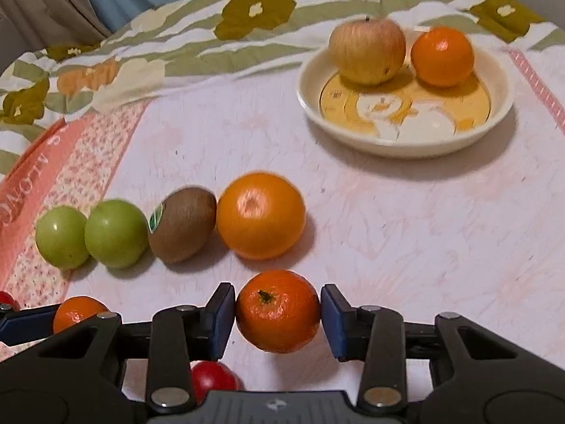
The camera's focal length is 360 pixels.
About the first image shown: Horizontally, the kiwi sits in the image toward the left.
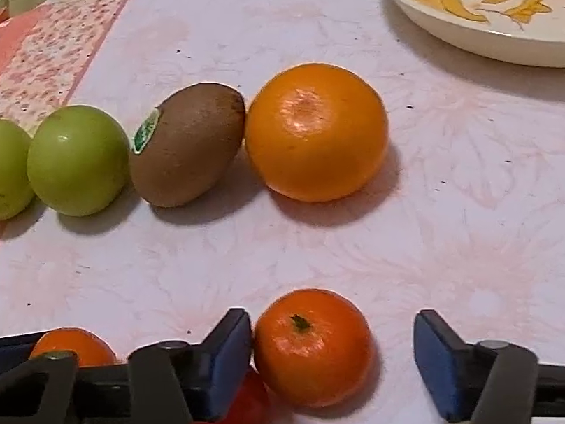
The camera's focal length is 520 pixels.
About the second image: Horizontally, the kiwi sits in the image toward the left.
